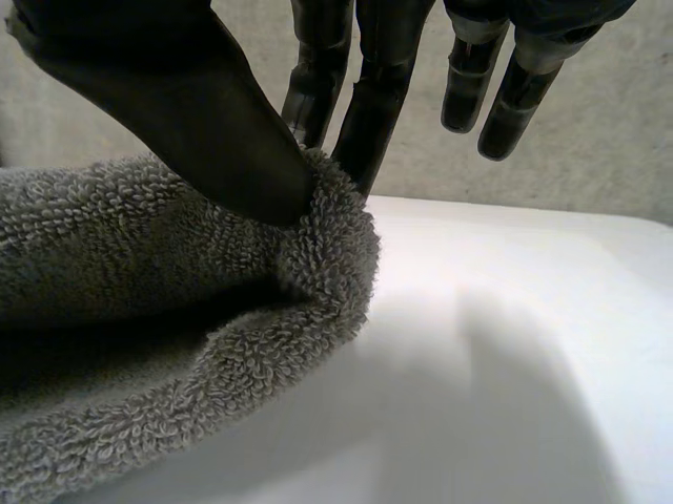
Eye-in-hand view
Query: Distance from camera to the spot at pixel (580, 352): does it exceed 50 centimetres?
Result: no
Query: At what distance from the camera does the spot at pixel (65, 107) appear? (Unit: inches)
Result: The camera is 32.1 inches from the spot at pixel (65, 107).
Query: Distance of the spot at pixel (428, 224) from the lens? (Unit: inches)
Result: Around 20.3 inches.
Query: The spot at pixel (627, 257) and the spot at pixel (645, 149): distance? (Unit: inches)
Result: Approximately 9.8 inches.
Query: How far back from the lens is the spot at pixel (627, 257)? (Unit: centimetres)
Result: About 41.2 centimetres from the camera.
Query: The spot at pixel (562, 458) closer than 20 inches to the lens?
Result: yes
